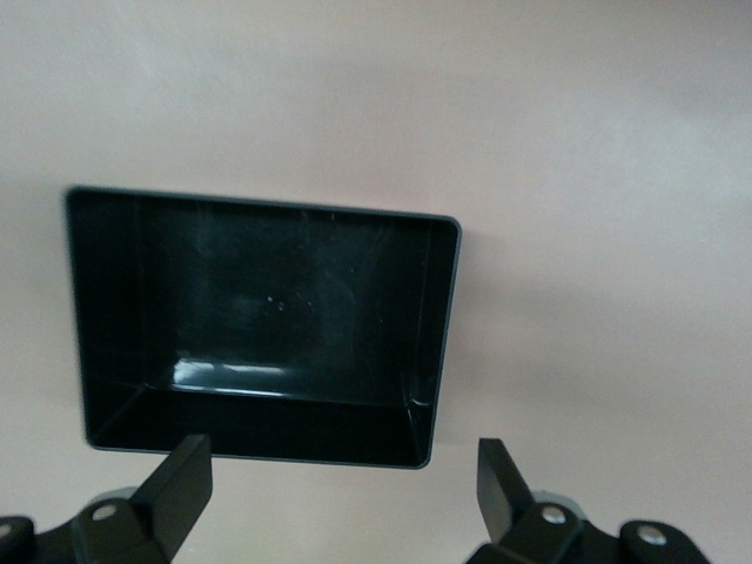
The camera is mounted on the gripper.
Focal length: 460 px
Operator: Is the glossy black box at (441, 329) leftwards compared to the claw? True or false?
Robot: false
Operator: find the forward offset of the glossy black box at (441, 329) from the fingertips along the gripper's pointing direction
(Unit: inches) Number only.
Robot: 9.7
